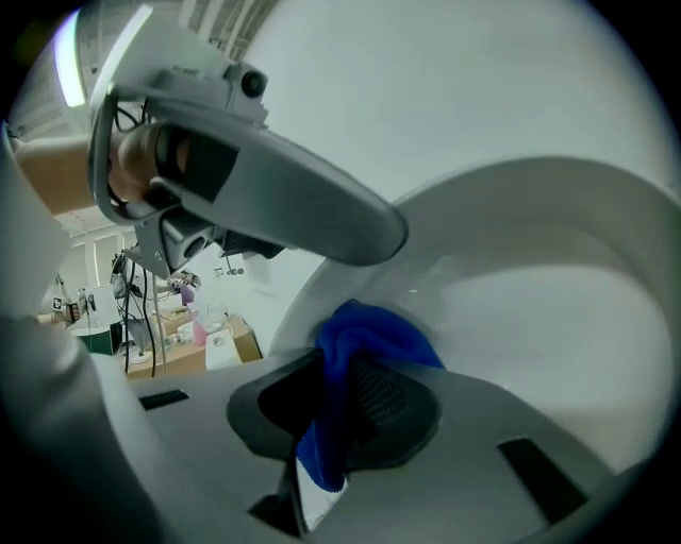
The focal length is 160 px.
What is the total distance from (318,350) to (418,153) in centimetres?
18.3

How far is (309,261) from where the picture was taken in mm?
274

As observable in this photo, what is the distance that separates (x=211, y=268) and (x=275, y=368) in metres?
4.185

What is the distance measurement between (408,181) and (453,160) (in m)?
0.044

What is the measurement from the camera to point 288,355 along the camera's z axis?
91 millimetres

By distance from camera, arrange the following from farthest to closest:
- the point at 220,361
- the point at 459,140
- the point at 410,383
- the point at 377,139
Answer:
the point at 220,361
the point at 377,139
the point at 459,140
the point at 410,383

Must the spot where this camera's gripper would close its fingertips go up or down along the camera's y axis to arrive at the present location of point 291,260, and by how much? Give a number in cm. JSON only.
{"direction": "up", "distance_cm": 7.6}

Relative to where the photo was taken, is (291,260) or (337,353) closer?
(337,353)

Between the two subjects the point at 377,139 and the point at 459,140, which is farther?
the point at 377,139

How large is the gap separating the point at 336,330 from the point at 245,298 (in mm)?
896

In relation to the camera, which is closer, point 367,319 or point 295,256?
point 367,319

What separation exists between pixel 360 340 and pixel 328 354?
0.023 metres

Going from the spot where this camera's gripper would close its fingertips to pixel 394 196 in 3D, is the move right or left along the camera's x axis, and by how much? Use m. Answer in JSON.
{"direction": "right", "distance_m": 0.061}

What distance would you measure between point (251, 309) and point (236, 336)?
0.198 meters

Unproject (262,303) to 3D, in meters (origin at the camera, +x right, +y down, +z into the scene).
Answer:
(-0.287, 0.118, 0.559)

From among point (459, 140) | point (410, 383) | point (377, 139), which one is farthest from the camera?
point (377, 139)

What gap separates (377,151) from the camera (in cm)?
14.4

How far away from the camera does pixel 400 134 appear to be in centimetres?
12.2

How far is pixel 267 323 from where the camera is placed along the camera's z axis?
57.4cm

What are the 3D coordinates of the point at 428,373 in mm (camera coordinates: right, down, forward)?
(43, 49, 64)

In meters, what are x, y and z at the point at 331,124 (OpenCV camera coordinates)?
(-0.011, -0.203, 0.175)

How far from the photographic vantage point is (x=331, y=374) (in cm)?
9.4

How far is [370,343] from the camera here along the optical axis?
99 mm

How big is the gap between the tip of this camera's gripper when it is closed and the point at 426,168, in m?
0.167

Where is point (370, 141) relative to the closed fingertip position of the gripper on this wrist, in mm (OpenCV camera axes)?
(42, -196, 39)

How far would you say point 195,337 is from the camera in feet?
2.439

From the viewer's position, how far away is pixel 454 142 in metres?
0.093
